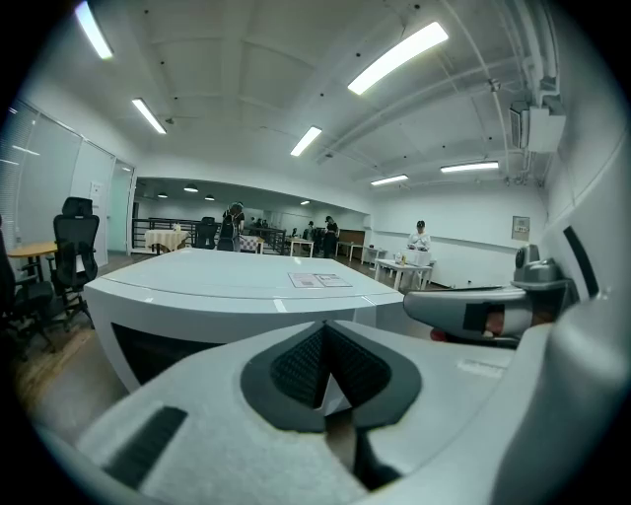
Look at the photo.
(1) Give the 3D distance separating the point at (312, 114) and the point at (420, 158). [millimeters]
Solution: Roughly 2911 mm.
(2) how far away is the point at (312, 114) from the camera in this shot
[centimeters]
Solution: Roughly 258.7 cm.
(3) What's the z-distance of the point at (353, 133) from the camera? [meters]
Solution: Roughly 2.898 m.
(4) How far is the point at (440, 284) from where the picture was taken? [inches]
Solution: Roughly 145.5 in.
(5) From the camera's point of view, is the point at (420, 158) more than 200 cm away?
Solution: Yes.
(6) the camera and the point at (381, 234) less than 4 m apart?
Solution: No.
